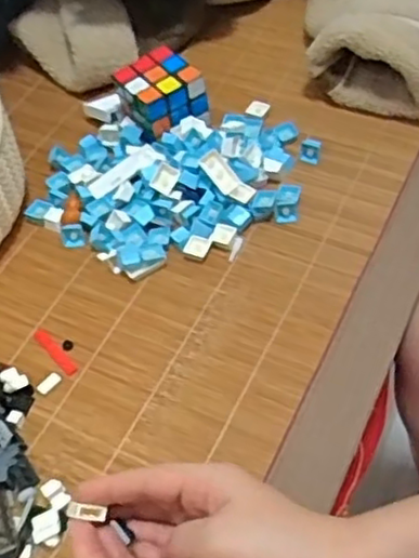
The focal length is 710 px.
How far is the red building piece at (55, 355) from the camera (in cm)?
51.7
